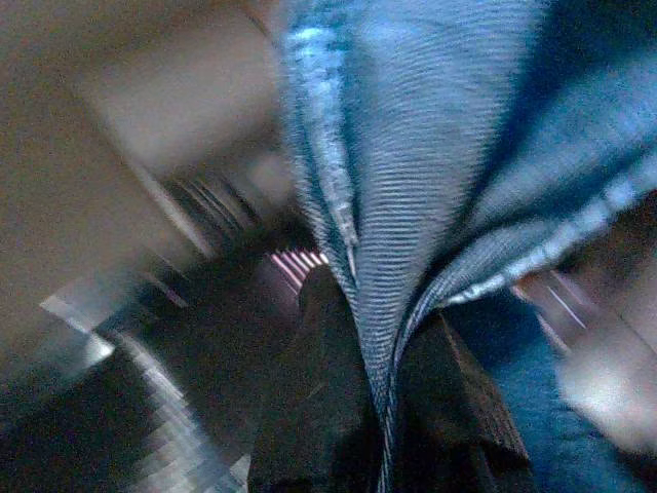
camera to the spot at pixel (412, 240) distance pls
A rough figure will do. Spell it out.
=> seven centimetres
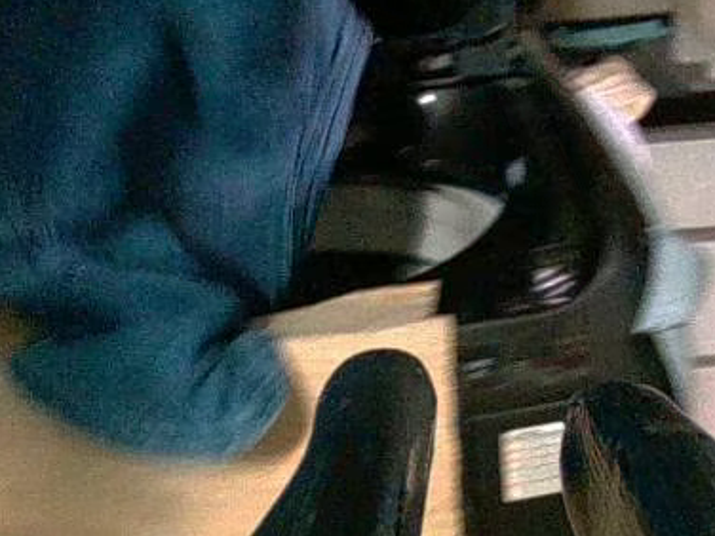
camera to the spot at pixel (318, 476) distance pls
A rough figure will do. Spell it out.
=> seven centimetres
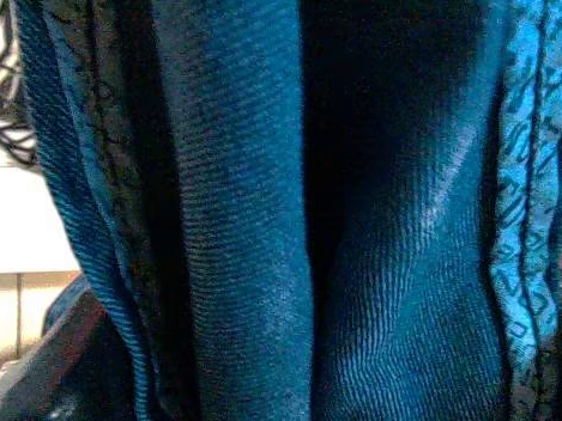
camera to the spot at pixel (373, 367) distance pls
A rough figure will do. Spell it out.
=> six centimetres
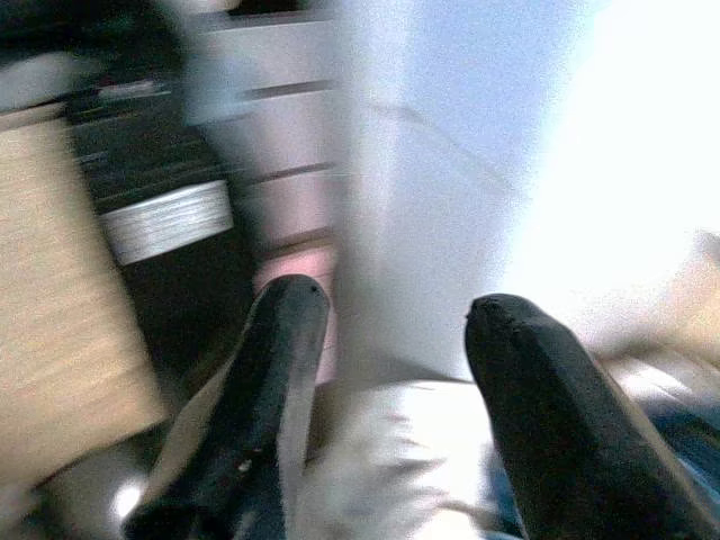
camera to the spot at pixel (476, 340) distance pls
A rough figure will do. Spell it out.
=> nine centimetres
